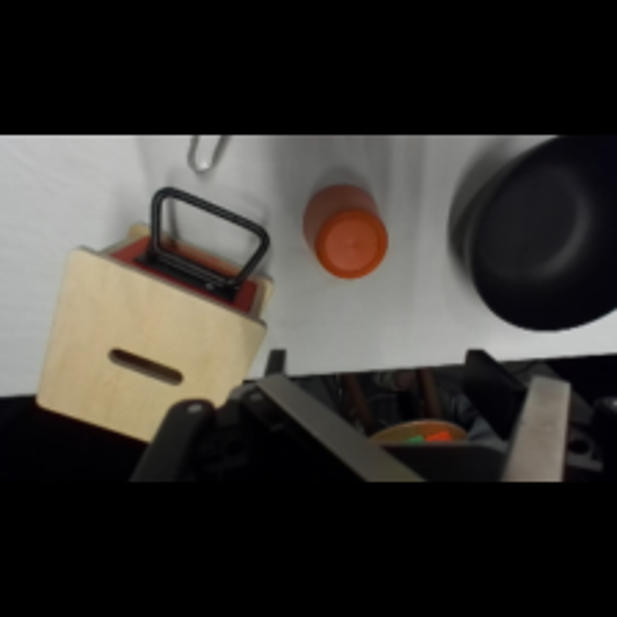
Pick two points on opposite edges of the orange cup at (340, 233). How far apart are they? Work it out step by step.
Actual size ≈ 5.9 cm
Endpoints: (309, 246), (378, 219)
Size in the image = √((378 − 309)² + (246 − 219)²) = 74 px
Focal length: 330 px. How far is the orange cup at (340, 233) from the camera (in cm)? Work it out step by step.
Distance from the camera = focal length × actual size / size in the image = 330 × 5.9 / 74 = 26.3 cm
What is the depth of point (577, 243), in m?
0.34
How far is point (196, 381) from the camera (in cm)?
28.4
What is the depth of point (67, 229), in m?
0.34
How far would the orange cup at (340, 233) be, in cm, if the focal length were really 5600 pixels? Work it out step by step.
Distance from the camera = focal length × actual size / size in the image = 5600 × 5.9 / 74 = 446.5 cm
